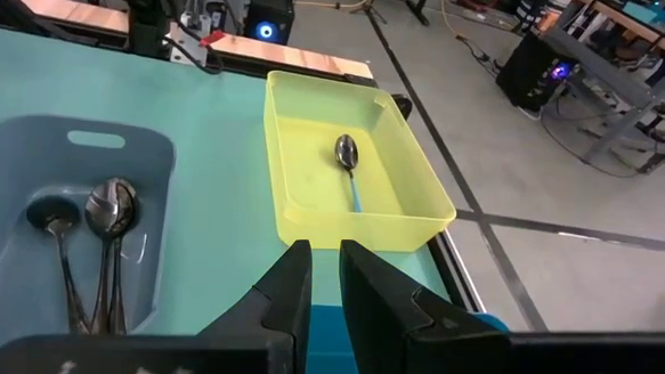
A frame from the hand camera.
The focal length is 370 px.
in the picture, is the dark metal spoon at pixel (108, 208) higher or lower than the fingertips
Higher.
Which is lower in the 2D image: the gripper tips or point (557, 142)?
The gripper tips.
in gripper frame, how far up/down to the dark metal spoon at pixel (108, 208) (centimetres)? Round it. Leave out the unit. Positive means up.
-7
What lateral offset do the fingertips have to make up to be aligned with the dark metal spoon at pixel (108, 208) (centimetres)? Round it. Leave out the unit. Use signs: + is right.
-18
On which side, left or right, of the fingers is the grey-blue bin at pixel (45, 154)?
left
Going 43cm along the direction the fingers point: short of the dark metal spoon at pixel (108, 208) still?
No.
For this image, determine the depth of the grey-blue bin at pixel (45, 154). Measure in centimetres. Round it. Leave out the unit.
33
